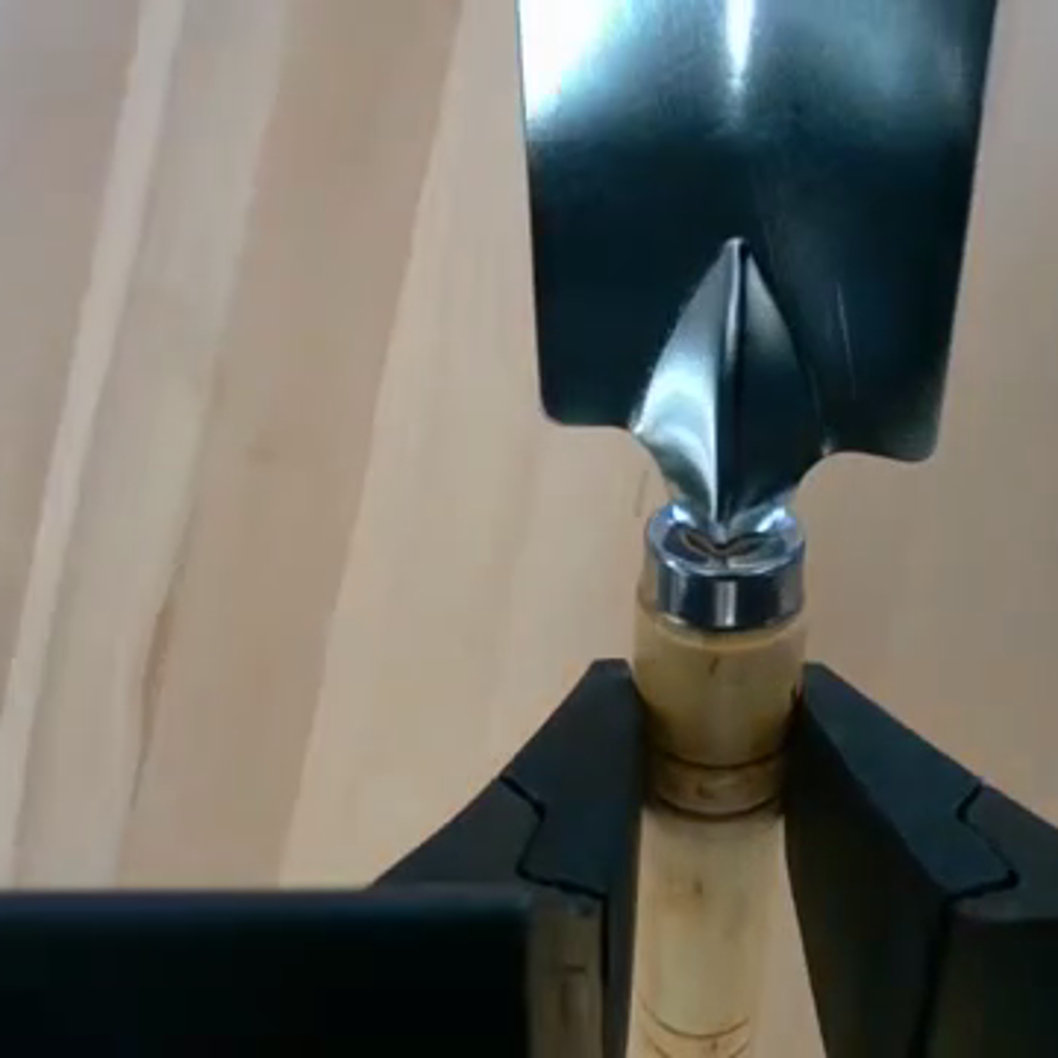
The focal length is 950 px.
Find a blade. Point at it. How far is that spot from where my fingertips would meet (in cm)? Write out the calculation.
Where the fingertips would meet: pixel (705, 705), depth ≈ 11.0 cm
Blade: pixel (756, 127), depth ≈ 7.3 cm
Ahead = object depth - fingertip depth = 7.3 - 11.0 = -3.7 cm
Right of the fingertips ≈ 0.1 cm
Down from the fingertips ≈ -5.1 cm
Total distance = √(ahead² + right² + down²) = √((-3.7)² + 0.1² + (-5.1)²) = 6.3 cm
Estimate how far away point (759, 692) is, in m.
0.089
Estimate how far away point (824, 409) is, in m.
0.082
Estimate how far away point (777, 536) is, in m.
0.088
